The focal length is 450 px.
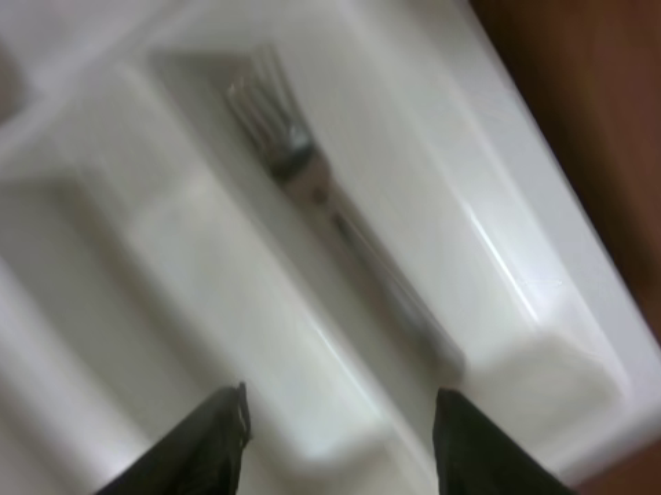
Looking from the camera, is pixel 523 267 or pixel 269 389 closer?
pixel 523 267

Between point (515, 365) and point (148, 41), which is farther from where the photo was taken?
point (515, 365)

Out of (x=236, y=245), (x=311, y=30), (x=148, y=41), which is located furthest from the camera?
(x=236, y=245)

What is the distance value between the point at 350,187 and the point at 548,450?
0.507 feet

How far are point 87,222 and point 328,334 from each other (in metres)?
0.13

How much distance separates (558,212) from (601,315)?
5.0 centimetres

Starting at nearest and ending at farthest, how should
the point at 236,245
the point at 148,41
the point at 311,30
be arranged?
1. the point at 148,41
2. the point at 311,30
3. the point at 236,245

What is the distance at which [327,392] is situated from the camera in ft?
0.81

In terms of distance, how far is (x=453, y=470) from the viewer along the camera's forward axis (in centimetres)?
8.0

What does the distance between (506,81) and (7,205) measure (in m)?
0.22

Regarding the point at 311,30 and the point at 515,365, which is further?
the point at 515,365

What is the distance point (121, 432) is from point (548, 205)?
0.818 feet

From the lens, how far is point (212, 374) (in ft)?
0.80

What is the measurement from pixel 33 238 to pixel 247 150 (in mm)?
107

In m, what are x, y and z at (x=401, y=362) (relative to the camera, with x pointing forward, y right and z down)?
(0.233, 0.037, 0.060)

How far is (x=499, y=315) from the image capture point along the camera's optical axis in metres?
0.24

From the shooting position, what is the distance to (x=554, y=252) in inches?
7.37

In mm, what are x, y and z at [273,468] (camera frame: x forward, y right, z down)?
(249, -32, 123)

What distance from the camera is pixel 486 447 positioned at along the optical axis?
6.7cm

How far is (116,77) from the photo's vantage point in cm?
17.8

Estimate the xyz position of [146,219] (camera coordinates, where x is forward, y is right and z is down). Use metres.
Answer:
(0.226, -0.093, -0.014)

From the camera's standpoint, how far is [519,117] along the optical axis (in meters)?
0.18

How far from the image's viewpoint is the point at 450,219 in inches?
8.97
